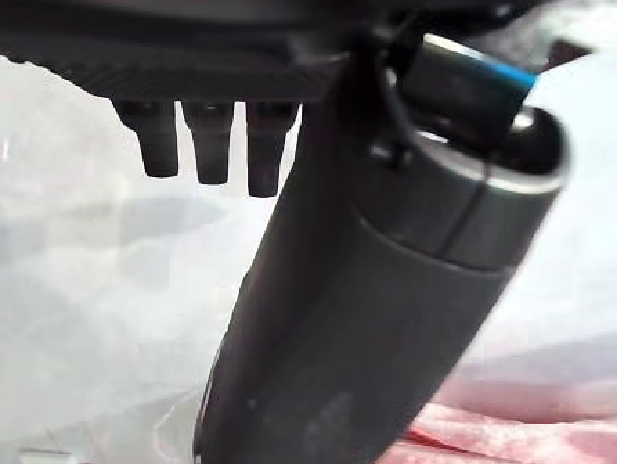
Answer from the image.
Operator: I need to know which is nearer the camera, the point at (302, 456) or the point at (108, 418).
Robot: The point at (302, 456)
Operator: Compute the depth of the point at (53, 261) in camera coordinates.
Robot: 11.7 in
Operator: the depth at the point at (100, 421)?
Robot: 14.1 in
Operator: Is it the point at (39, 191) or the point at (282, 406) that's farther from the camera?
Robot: The point at (39, 191)
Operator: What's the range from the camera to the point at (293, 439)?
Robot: 3.5 in
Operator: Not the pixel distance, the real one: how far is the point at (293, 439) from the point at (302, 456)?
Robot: 0.3 in
